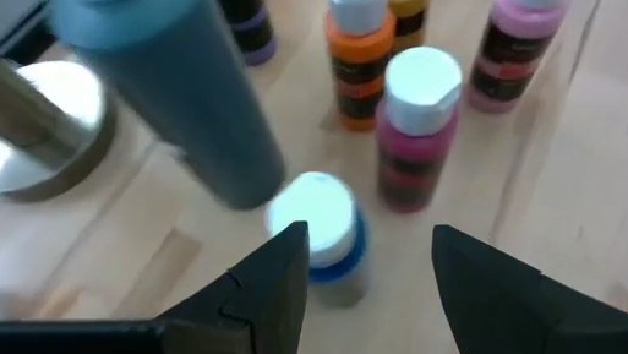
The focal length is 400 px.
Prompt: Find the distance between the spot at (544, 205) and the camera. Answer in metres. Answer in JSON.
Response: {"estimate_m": 0.210}

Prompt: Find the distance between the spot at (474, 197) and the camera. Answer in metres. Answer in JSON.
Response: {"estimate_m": 0.217}

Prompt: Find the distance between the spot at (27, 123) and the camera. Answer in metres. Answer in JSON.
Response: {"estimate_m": 0.241}

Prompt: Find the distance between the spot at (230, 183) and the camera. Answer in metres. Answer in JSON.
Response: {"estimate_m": 0.200}

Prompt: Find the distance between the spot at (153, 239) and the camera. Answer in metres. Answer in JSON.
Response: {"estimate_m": 0.236}

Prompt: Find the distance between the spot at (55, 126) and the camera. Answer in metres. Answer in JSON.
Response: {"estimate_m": 0.255}

